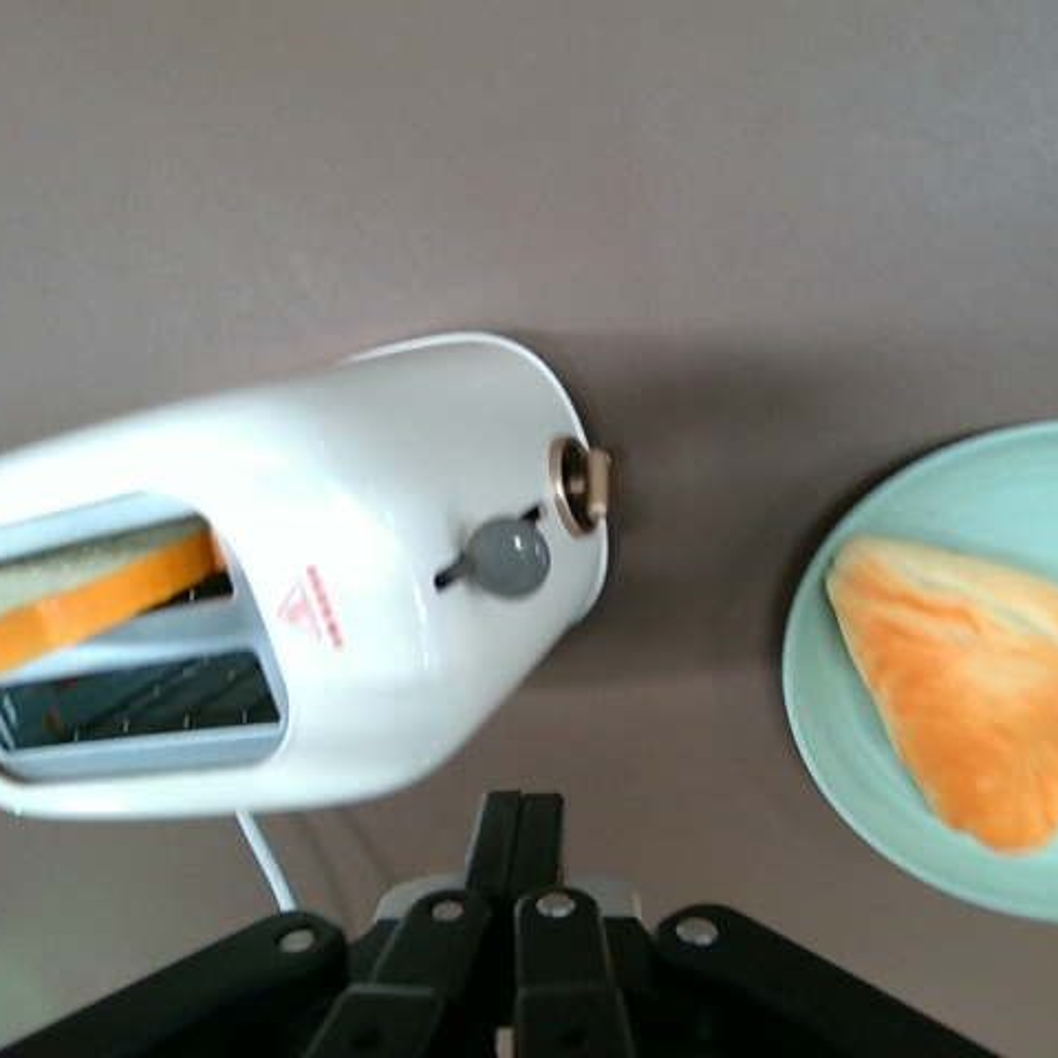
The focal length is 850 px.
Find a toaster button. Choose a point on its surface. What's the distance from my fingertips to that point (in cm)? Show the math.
Where the fingertips would meet: pixel (527, 822), depth ≈ 15.5 cm
Toaster button: pixel (508, 554), depth ≈ 23.1 cm
Ahead = object depth - fingertip depth = 23.1 - 15.5 = 7.6 cm
Right of the fingertips ≈ -1.0 cm
Down from the fingertips ≈ -4.7 cm
Straight-line distance = √(ahead² + right² + down²) = √(7.6² + (-1.0)² + (-4.7)²) = 9.0 cm
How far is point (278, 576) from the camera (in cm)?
23.1
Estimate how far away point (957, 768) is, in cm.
31.1
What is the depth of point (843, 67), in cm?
29.4
